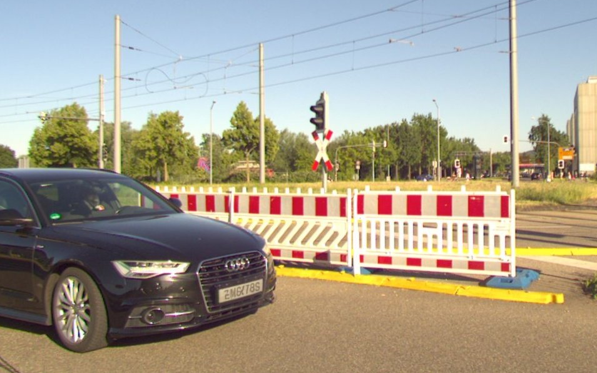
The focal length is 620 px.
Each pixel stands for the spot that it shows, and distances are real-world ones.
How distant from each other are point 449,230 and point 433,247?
2.90 m

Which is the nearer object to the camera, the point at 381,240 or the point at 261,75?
the point at 381,240

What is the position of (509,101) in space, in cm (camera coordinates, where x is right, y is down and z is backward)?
(832, -324, -2361)

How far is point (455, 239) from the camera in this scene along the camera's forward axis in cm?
1075

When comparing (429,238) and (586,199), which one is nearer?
(429,238)

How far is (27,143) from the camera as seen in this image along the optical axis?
7788 centimetres

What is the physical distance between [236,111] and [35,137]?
23359 millimetres

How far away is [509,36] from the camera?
23644 millimetres

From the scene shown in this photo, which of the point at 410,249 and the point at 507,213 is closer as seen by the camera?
the point at 507,213

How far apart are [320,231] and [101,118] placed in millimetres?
41371

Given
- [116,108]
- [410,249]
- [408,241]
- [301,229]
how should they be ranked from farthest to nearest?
[116,108]
[301,229]
[408,241]
[410,249]

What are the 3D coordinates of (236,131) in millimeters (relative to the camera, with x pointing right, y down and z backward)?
(-7461, -6685, -79322)

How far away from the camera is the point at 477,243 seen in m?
10.1

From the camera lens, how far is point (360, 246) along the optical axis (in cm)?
976

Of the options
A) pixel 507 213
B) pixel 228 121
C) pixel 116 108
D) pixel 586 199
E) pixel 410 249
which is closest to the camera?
pixel 507 213

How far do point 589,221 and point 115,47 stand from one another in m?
25.3

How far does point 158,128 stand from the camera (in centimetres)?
7648

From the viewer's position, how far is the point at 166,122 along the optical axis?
252 ft

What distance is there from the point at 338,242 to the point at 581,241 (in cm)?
407

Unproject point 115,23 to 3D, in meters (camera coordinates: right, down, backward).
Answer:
(-8.91, -7.85, -31.95)

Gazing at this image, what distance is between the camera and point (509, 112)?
78.0 feet

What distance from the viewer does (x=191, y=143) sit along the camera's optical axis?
78.8 meters

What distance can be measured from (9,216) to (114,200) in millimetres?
1281
